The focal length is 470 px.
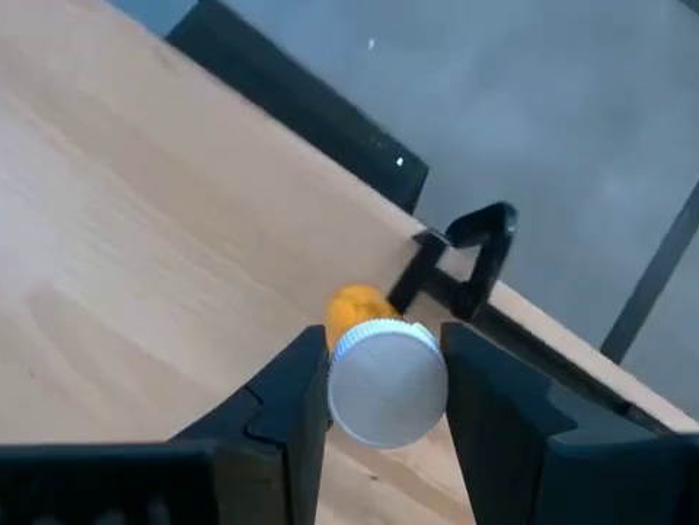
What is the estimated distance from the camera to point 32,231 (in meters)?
0.22

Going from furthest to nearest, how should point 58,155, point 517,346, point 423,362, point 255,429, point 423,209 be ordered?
point 423,209, point 517,346, point 58,155, point 423,362, point 255,429

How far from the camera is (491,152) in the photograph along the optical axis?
1.29 metres

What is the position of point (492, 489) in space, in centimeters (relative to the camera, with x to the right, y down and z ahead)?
(2.3, 3.6, 7.6)

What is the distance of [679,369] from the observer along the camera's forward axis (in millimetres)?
1311

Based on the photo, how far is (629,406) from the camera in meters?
0.39

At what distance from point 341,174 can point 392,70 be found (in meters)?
1.14

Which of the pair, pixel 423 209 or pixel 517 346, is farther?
pixel 423 209

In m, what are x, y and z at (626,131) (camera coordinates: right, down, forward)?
(0.792, -0.373, 1.352)

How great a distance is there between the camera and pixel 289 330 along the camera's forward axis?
22.7 centimetres

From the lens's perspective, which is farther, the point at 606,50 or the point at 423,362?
the point at 606,50

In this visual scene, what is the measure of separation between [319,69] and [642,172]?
3.133 feet

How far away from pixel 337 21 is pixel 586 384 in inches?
46.22

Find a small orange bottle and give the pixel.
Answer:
(380, 371)

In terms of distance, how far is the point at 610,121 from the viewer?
1.35 metres

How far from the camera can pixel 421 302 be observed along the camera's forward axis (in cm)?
38.8

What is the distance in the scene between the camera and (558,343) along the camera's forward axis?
0.39m

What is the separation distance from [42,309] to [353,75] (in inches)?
46.37
